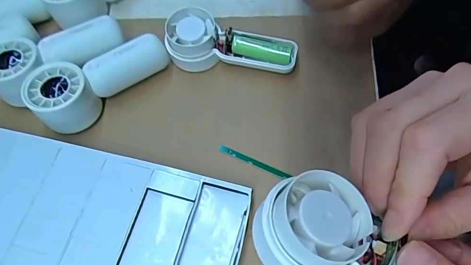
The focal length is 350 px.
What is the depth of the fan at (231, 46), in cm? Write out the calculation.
Endpoints: (164, 42), (297, 44)
Physical span ≈ 11.4 cm
Span in the image = √((297 − 164)² + (44 − 42)²) = 133 px
Depth = focal length × physical span ÷ span in the image = 350 × 11.4 ÷ 133 = 30.0 cm
